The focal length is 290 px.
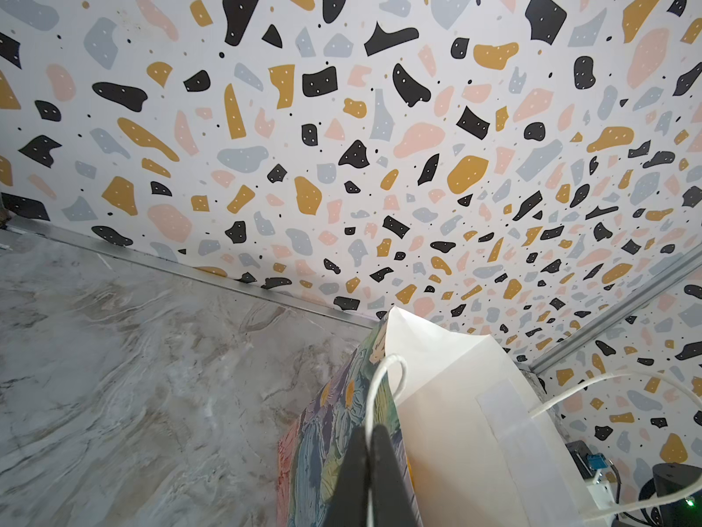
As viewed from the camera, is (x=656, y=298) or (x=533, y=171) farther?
(x=656, y=298)

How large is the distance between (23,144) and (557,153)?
2.385ft

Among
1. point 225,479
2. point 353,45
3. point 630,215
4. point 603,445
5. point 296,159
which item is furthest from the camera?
point 603,445

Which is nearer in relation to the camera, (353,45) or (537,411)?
(537,411)

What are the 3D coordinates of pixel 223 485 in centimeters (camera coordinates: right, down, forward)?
(-13.8, 22.6, 31.8)

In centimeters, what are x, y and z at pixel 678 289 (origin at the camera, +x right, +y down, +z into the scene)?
(79.0, 5.7, 65.8)

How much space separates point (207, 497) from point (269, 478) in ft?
0.21

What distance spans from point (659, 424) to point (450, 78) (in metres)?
0.84

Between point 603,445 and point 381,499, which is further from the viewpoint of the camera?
point 603,445

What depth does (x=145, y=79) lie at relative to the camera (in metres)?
0.35

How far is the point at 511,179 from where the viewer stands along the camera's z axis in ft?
1.58

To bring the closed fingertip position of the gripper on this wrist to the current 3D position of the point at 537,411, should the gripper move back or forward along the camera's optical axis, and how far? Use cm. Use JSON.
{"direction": "forward", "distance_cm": 13.1}

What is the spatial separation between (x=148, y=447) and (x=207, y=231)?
28.1 cm

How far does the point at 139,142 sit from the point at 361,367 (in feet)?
1.28

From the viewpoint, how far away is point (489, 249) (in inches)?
22.49

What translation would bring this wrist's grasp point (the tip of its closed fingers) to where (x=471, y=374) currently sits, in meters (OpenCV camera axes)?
(0.109, 0.042, 0.174)

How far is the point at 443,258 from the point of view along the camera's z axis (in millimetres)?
571

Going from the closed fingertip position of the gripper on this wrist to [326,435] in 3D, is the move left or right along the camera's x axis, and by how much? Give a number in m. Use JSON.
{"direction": "left", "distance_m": 0.023}

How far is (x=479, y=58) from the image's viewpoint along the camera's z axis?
0.37 m

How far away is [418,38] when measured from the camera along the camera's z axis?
0.35 meters

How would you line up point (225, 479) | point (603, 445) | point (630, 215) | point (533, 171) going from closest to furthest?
point (225, 479)
point (533, 171)
point (630, 215)
point (603, 445)

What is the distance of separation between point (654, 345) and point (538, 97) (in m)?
0.68

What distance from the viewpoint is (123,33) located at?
1.062ft

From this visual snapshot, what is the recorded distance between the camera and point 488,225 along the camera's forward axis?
53.4cm

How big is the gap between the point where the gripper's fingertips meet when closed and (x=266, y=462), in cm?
32.8

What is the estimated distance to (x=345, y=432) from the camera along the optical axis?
0.641ft

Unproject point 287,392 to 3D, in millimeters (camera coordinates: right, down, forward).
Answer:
(-91, 175, 426)
